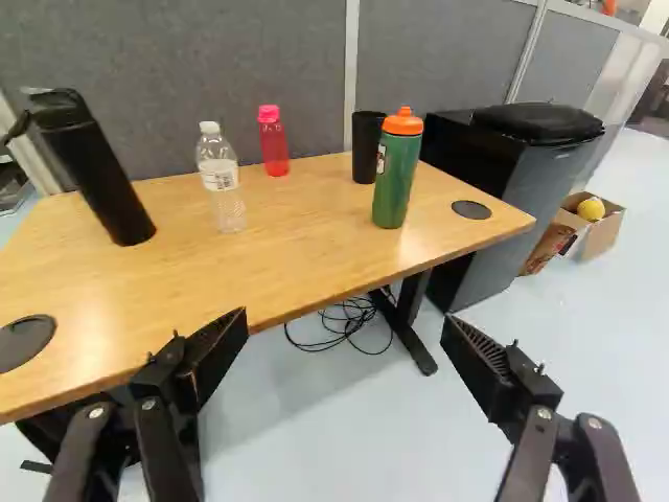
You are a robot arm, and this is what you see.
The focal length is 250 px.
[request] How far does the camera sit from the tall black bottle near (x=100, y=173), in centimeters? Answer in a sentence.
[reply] The depth of the tall black bottle near (x=100, y=173) is 37.8 cm.
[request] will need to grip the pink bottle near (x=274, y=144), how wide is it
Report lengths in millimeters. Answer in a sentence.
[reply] The true width of the pink bottle near (x=274, y=144) is 67 mm.
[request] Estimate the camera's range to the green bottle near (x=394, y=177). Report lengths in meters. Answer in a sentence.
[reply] The distance between the lens and the green bottle near (x=394, y=177) is 0.463 m.
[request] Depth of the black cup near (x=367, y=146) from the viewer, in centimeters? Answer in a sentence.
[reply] From where the picture was taken, the black cup near (x=367, y=146) is about 63.4 cm away.
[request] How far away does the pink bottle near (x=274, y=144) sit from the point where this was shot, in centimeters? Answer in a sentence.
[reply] In this image, the depth of the pink bottle near (x=274, y=144) is roughly 67.2 cm.
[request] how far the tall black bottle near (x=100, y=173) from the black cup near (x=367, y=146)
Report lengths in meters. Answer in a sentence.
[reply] The real-world distance between the tall black bottle near (x=100, y=173) and the black cup near (x=367, y=146) is approximately 0.529 m.
